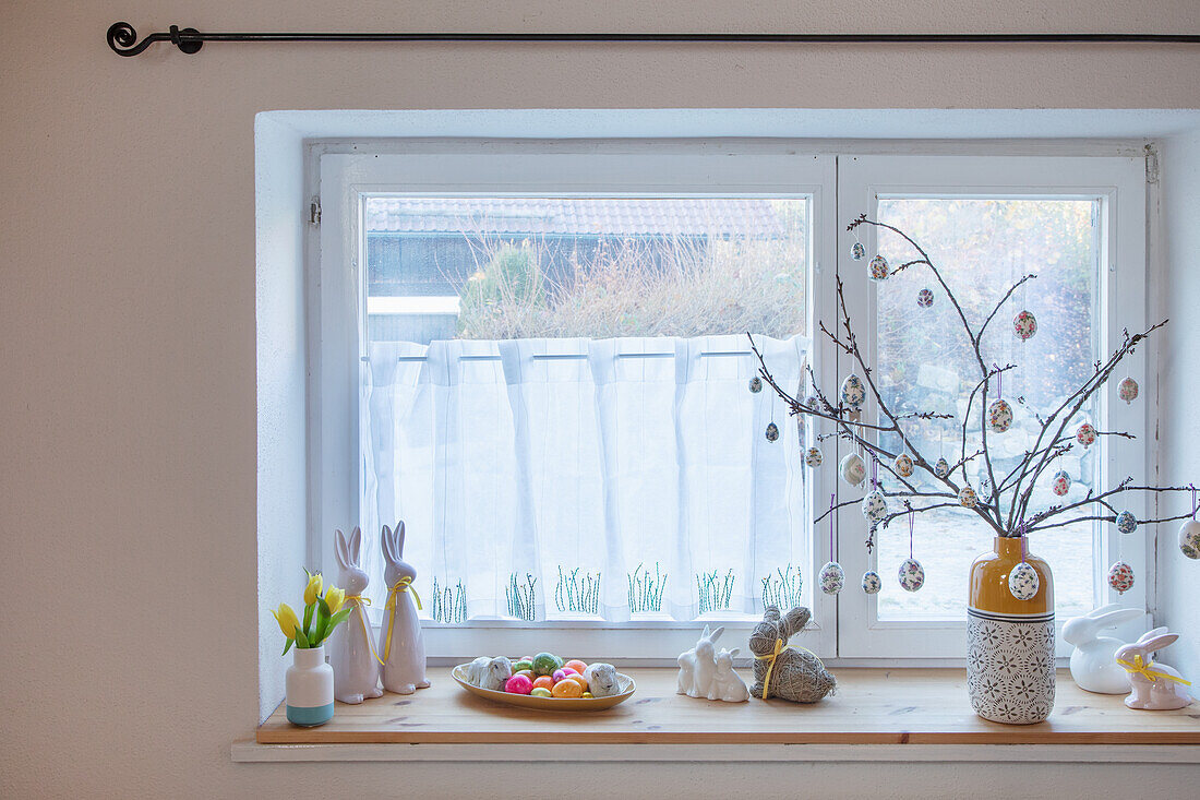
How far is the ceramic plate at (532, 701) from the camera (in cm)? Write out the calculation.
Endpoints: (456, 682), (635, 691)
Physical span ≈ 30.6 cm
Span in pixels = √((635 − 456)² + (691 − 682)²) = 179 px
Focal length ≈ 880 px
Depth = focal length × physical span / span in pixels = 880 × 30.6 / 179 = 150.4 cm
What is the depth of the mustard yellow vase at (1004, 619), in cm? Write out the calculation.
Endpoints: (1010, 536), (1010, 724)
Physical span ≈ 30.5 cm
Span in pixels = 724 − 536 = 188 px
Depth = focal length × physical span / span in pixels = 880 × 30.5 / 188 = 142.8 cm
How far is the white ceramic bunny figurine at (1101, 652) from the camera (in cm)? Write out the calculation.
Endpoints: (1108, 604), (1108, 694)
Physical span ≈ 16.2 cm
Span in pixels = 694 − 604 = 90 px
Depth = focal length × physical span / span in pixels = 880 × 16.2 / 90 = 158.4 cm
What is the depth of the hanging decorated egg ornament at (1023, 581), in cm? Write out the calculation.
Endpoints: (1023, 561), (1023, 600)
Physical span ≈ 5.8 cm
Span in pixels = 600 − 561 = 39 px
Depth = focal length × physical span / span in pixels = 880 × 5.8 / 39 = 130.9 cm
